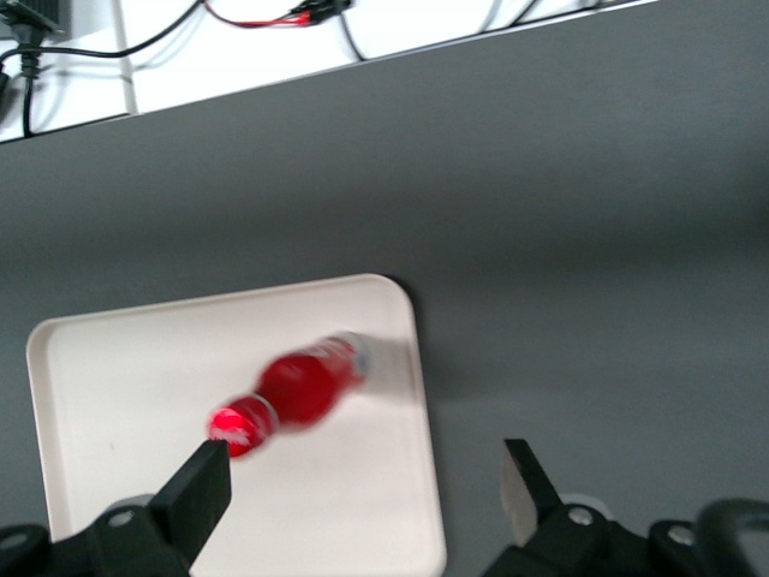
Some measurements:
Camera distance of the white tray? 43.4 cm from the camera.
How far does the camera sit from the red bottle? I'd say 27.0 cm.
